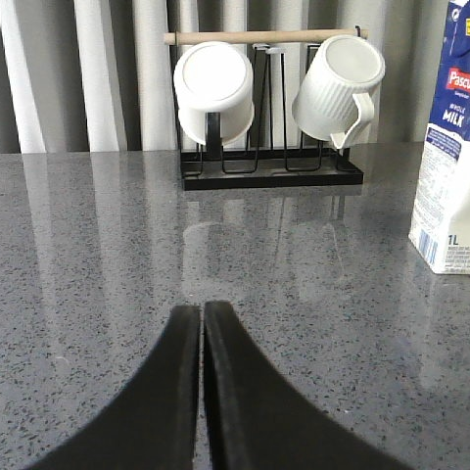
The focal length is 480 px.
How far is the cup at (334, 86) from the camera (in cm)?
54.6
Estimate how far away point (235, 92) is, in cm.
50.6
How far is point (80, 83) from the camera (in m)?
0.753
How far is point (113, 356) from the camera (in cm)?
29.9
